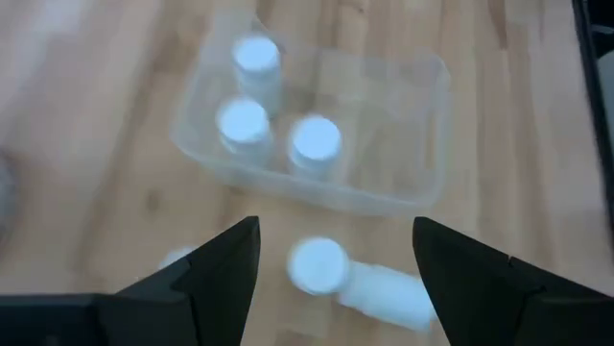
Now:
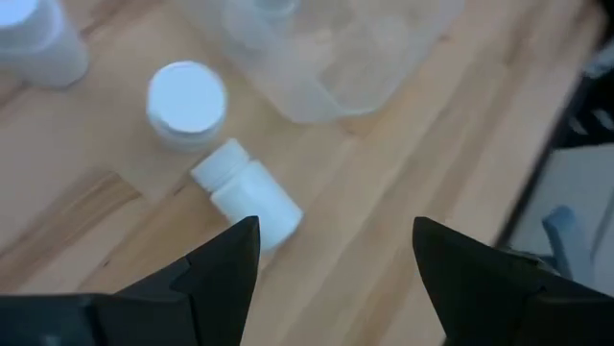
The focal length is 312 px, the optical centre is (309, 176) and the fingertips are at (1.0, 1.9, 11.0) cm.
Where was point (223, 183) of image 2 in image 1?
[364, 297]
